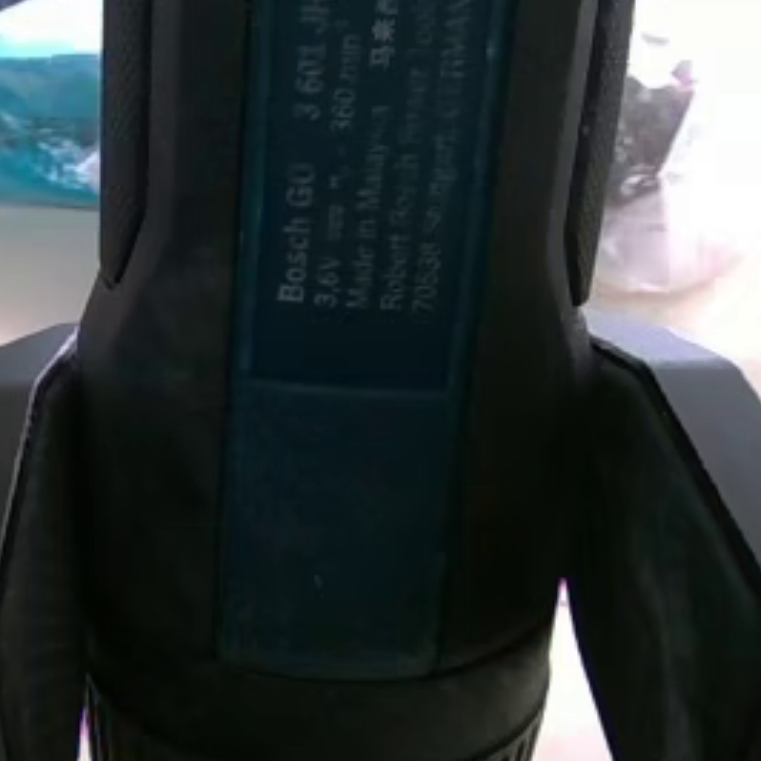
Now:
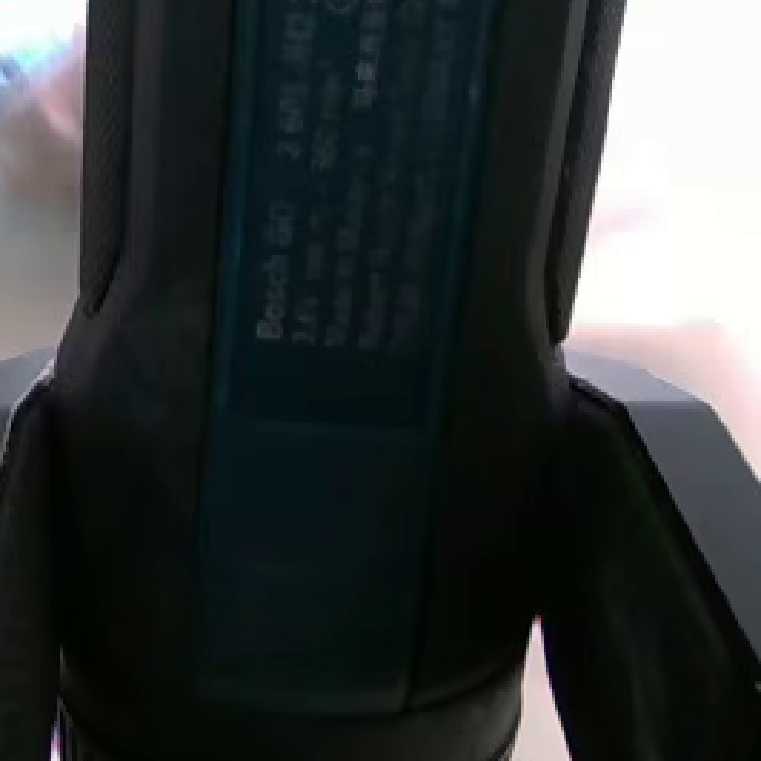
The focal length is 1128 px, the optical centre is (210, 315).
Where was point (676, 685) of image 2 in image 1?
on the gripper
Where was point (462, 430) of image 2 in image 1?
on the gripper
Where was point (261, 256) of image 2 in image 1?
moved
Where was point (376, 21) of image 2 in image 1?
moved
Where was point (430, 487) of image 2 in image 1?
on the gripper
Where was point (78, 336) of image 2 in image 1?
on the gripper
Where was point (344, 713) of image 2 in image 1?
on the gripper
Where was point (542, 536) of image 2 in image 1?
on the gripper
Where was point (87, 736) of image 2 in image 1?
on the gripper
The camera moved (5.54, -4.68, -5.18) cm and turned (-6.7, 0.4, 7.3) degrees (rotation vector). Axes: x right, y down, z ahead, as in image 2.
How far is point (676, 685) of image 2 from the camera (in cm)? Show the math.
Same point in image 1: it moves with the camera, so can't triangulate
Depth ≈ 6.4 cm
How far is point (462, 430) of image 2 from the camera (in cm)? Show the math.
Same point in image 1: it moves with the camera, so can't triangulate
Depth ≈ 7.2 cm
